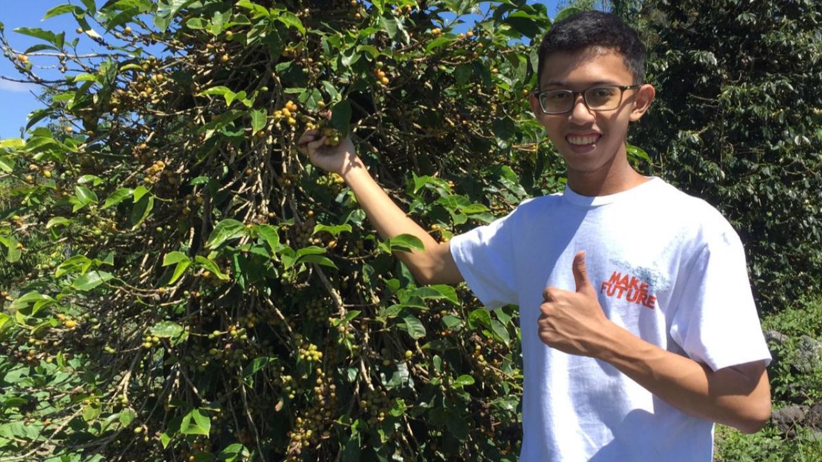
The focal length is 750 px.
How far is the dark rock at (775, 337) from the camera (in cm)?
639.8
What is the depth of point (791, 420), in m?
4.781
